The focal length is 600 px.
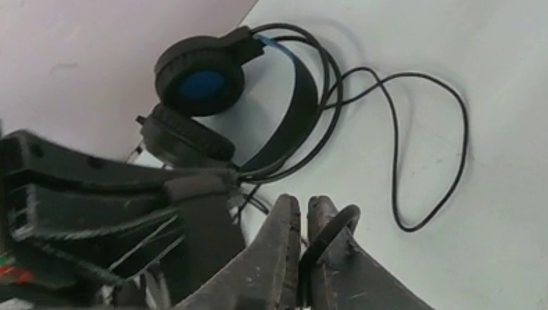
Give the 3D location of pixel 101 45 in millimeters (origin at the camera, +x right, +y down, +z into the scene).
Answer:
(-220, -141, 775)

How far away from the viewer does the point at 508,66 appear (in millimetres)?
513

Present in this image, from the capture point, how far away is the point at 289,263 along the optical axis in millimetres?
98

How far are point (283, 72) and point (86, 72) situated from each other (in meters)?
0.27

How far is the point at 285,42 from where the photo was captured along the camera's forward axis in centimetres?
70.3

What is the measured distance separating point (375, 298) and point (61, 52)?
2.433 ft

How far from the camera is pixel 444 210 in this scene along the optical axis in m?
0.50

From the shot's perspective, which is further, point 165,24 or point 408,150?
point 165,24

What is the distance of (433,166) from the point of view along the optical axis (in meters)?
0.53

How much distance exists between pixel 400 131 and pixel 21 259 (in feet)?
1.27

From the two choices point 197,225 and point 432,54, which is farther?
point 432,54

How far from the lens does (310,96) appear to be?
0.62 metres

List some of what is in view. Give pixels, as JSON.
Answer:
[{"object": "thin black cable", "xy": [340, 214]}]

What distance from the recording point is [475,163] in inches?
19.75

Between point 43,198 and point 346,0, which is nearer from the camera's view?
point 43,198

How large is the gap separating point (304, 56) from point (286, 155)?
0.437ft

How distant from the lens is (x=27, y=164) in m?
0.26

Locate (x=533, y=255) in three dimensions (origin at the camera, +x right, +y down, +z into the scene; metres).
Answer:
(0.198, 0.076, 0.447)
